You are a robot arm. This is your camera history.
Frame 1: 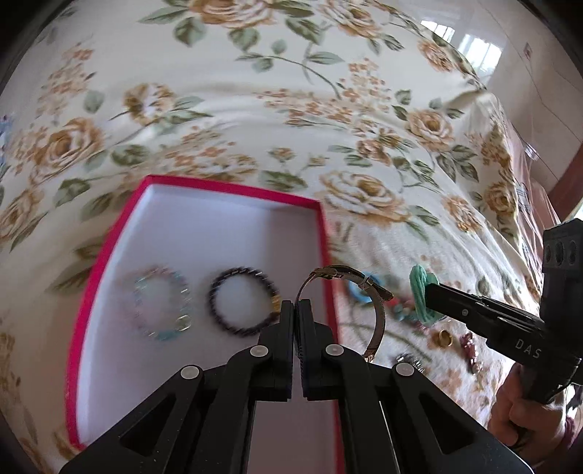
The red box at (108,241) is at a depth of 15 cm.
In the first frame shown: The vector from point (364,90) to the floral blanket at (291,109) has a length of 18 cm.
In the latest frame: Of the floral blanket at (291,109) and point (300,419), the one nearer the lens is point (300,419).
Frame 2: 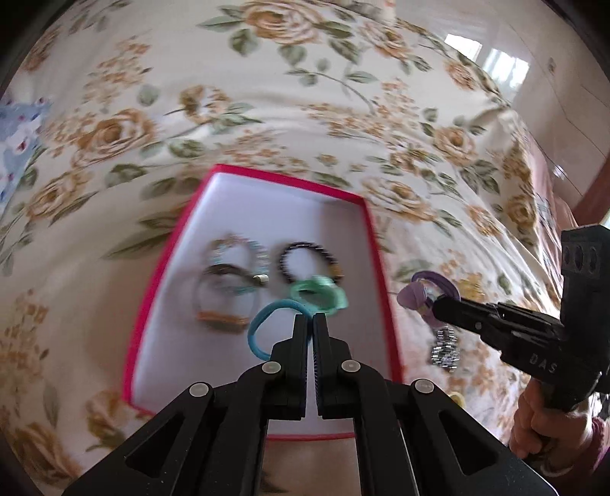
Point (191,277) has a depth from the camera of 20 cm.
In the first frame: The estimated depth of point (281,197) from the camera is 25 cm.
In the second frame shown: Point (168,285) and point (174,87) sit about 37 cm from each other.
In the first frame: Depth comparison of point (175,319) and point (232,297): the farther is point (232,297).
